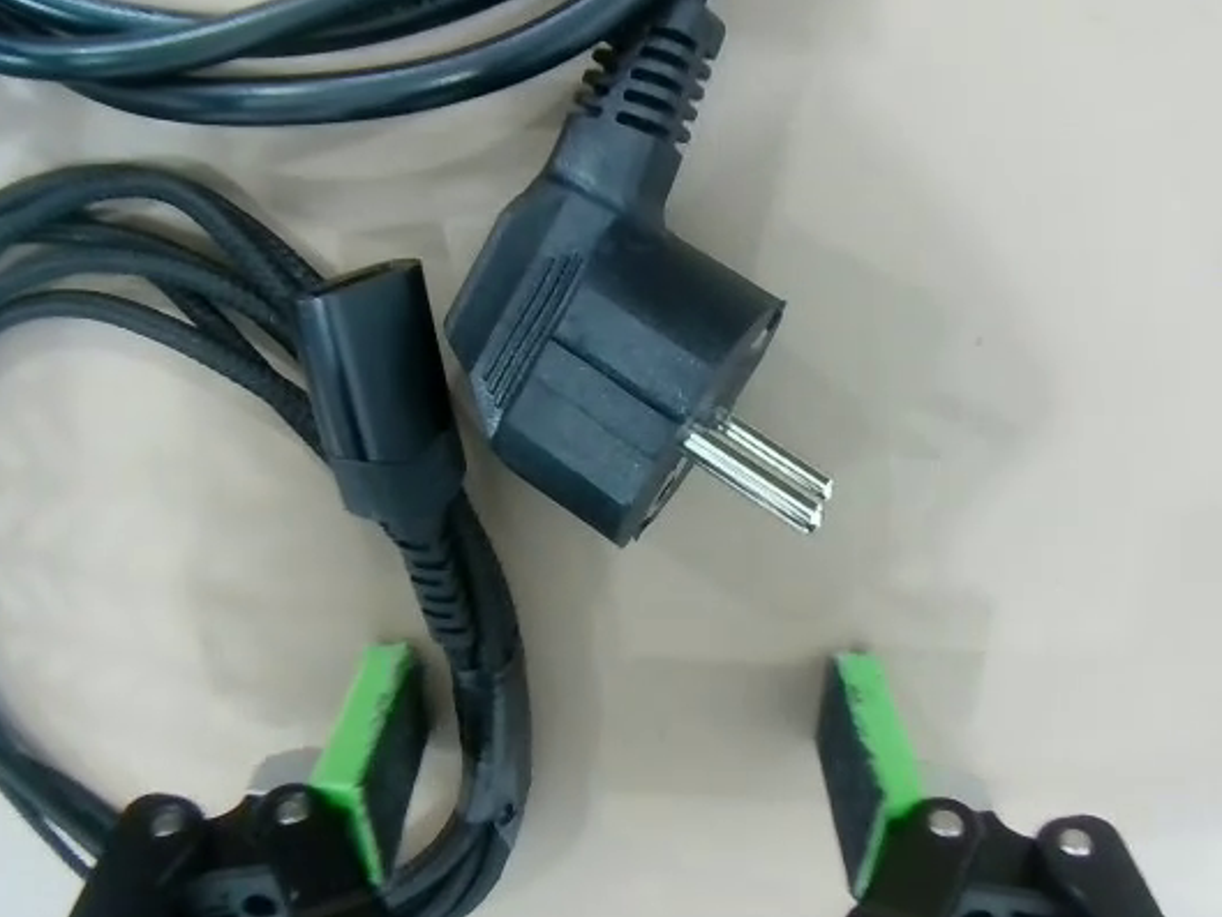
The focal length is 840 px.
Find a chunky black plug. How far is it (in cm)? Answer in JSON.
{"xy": [608, 343], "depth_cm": 9.4}
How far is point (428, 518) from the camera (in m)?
0.11
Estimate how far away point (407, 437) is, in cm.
10.2
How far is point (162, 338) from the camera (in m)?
0.11
